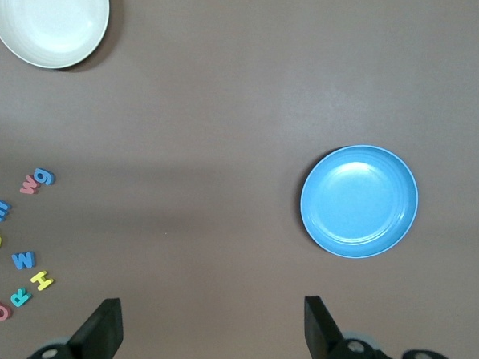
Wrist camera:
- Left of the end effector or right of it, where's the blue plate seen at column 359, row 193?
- right
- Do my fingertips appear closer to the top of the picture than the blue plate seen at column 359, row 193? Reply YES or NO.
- NO
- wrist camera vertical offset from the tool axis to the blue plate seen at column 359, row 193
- 0.8 centimetres up
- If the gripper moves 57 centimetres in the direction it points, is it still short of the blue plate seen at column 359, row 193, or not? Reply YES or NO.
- NO
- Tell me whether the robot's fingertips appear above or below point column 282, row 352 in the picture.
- above
